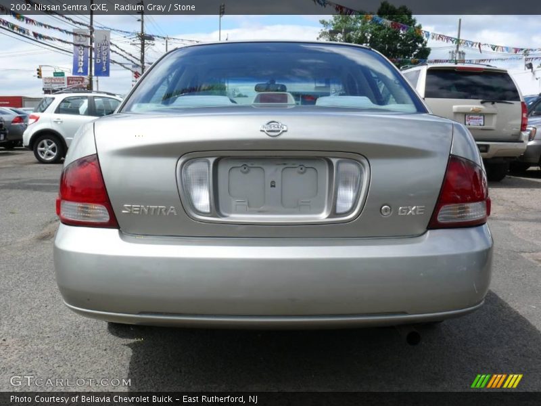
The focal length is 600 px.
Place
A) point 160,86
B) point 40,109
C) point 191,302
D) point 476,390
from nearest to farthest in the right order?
point 191,302
point 476,390
point 160,86
point 40,109

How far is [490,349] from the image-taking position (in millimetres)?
3055

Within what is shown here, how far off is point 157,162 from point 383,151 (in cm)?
84

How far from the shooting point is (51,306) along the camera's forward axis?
144 inches

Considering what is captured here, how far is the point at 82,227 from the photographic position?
2.30 metres

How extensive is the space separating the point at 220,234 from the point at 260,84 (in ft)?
4.03

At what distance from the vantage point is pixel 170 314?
7.22 feet

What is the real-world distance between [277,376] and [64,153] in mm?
12366

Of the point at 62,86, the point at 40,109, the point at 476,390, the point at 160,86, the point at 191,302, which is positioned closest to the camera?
the point at 191,302

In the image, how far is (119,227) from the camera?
2254 millimetres

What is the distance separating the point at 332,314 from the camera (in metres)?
2.19

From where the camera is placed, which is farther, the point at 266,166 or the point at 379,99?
the point at 379,99

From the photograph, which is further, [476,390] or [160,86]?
[160,86]

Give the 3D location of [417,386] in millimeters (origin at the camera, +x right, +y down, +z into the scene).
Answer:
(649, 810, 2637)

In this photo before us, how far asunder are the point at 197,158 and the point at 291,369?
1.17m

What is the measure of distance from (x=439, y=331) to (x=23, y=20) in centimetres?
2597

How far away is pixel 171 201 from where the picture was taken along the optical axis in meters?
2.21

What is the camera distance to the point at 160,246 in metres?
2.20

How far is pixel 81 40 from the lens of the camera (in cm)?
3834

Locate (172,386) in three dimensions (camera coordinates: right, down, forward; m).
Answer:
(-0.43, 0.80, 2.62)

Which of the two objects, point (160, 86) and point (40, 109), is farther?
point (40, 109)

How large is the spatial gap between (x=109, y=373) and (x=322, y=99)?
1.62m

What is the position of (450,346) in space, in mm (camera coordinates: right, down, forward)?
(930, 741, 3098)
